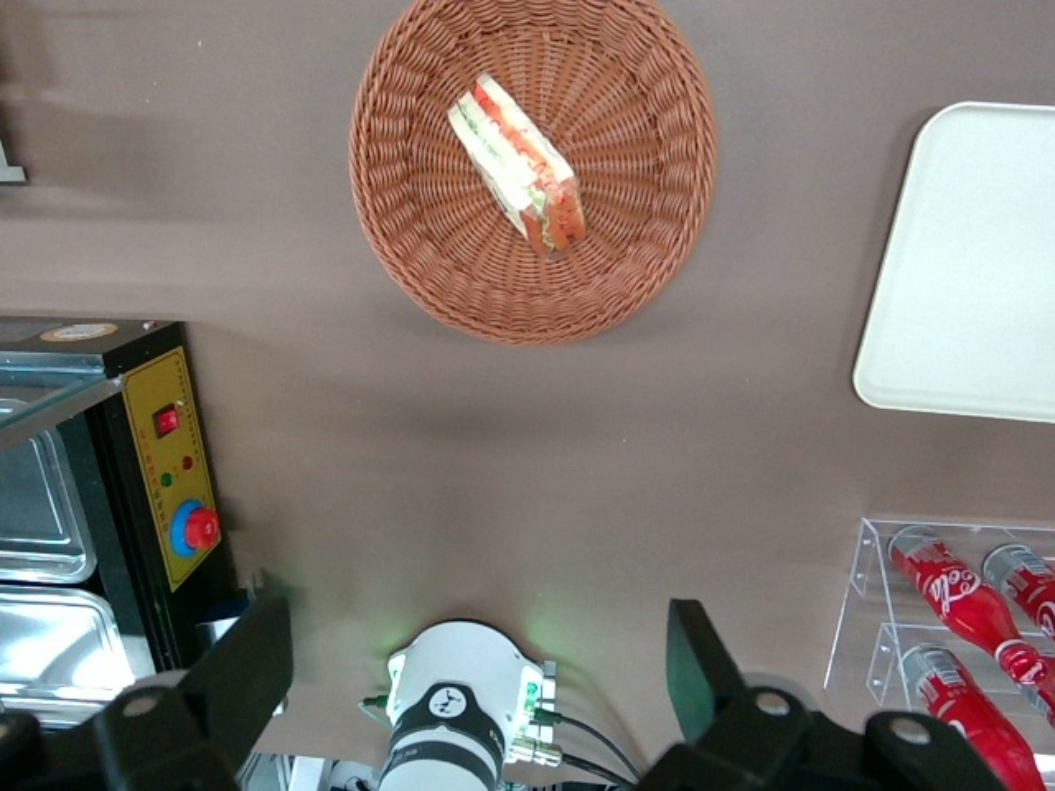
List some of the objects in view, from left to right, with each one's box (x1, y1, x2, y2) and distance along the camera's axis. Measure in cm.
- clear plastic container: [0, 432, 96, 583], 64.4 cm
- clear plastic container: [0, 585, 134, 727], 69.0 cm
- round wicker basket: [349, 0, 715, 344], 52.6 cm
- wrapped sandwich: [448, 74, 585, 255], 45.2 cm
- clear acrylic organizer: [824, 519, 1055, 788], 70.4 cm
- white tray: [854, 102, 1055, 422], 57.9 cm
- red cola bottle: [889, 526, 1047, 686], 56.3 cm
- red cola bottle: [902, 644, 1045, 791], 59.0 cm

